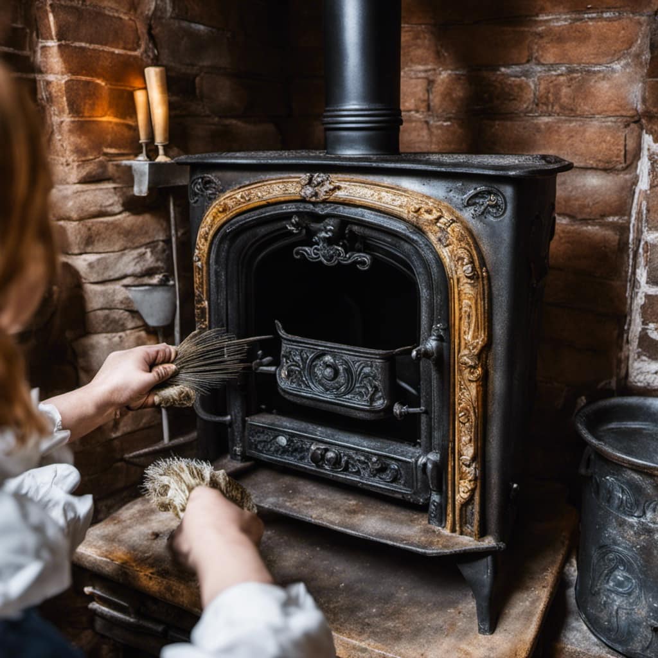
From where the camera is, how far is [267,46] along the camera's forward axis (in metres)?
2.16

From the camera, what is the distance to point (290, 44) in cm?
221

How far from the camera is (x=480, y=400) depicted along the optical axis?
136cm

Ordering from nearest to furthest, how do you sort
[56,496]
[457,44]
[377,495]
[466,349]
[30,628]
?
[30,628], [56,496], [466,349], [377,495], [457,44]

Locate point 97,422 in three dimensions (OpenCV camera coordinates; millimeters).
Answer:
(-437, 176, 1346)

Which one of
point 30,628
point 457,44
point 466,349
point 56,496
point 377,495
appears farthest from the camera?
point 457,44

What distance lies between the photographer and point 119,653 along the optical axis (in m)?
1.78

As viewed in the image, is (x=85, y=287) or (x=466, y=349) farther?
(x=85, y=287)

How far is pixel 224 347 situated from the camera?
62.6 inches

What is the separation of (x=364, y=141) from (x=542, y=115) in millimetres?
578

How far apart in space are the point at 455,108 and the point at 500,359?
2.92ft

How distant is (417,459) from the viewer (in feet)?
4.80

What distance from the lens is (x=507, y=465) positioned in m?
1.43

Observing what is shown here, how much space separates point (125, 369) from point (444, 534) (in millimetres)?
716

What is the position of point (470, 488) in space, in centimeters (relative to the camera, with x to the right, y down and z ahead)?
(28, 31, 140)

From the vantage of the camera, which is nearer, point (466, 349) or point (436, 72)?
point (466, 349)

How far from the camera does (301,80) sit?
87.0 inches

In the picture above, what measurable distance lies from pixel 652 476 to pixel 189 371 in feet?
3.07

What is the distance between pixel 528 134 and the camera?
186 centimetres

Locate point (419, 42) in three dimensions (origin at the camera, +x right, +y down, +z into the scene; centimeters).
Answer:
(25, -78, 195)

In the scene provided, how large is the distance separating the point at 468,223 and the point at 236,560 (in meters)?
0.75

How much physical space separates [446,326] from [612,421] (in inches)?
21.6

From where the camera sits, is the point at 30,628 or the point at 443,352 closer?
the point at 30,628
